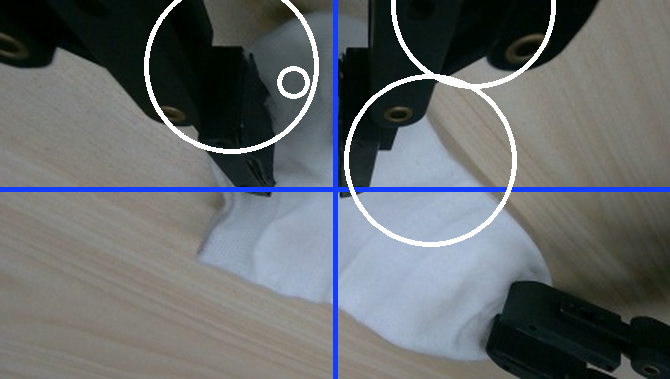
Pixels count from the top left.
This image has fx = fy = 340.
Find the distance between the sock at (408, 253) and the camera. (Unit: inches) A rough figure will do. It's 6 inches away.
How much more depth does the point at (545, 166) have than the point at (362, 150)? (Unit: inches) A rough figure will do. Roughly 3 inches.
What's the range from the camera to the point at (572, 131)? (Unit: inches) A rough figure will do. Estimated at 5 inches.
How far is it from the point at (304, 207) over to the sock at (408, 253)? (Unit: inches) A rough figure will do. About 2 inches.
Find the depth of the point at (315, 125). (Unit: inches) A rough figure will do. The point at (315, 125) sits about 4 inches away.
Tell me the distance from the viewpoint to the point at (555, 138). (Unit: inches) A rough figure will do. I'd say 5 inches.
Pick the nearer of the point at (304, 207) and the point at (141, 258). The closer one is the point at (304, 207).
